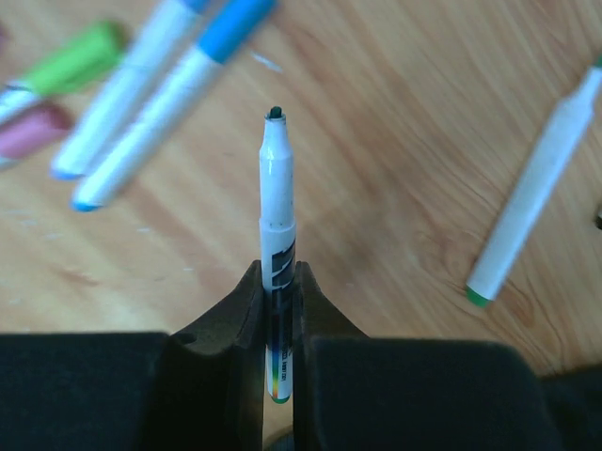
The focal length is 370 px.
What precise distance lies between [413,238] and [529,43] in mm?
87

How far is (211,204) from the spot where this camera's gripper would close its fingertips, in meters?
0.05

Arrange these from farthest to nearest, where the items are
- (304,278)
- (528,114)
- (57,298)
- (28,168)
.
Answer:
(57,298)
(28,168)
(528,114)
(304,278)

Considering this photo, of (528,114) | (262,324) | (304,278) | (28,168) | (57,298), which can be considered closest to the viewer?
(262,324)

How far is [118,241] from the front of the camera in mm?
181

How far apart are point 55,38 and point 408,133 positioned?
146mm

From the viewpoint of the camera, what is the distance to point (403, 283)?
180 mm

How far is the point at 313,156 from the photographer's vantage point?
0.16 metres

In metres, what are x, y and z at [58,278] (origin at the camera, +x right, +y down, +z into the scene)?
(-0.128, 0.030, 0.193)

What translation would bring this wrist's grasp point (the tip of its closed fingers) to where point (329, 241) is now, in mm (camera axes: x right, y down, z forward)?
(21, -11, 24)

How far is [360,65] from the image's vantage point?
0.14 m

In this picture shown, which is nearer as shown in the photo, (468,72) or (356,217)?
(468,72)

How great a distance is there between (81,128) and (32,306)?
0.12 meters

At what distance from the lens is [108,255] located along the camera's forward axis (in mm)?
185

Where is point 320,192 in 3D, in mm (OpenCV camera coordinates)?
(10, -14, 163)

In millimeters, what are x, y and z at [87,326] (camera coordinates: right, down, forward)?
(-120, 59, 205)

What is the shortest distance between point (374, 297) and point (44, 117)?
168mm

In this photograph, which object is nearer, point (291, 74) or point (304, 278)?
point (304, 278)

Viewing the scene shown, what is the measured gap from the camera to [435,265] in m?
0.17

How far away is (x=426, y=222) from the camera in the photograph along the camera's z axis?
0.17m

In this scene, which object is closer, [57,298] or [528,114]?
[528,114]

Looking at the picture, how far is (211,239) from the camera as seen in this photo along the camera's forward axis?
17.7 centimetres

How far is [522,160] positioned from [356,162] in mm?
69

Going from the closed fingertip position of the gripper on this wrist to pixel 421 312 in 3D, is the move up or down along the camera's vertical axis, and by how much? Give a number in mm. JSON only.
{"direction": "down", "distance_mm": 26}

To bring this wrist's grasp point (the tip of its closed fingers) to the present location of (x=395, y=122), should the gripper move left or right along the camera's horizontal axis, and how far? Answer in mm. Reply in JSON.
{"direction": "right", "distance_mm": 46}

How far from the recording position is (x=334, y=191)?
162 millimetres

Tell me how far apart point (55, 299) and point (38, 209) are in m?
0.05
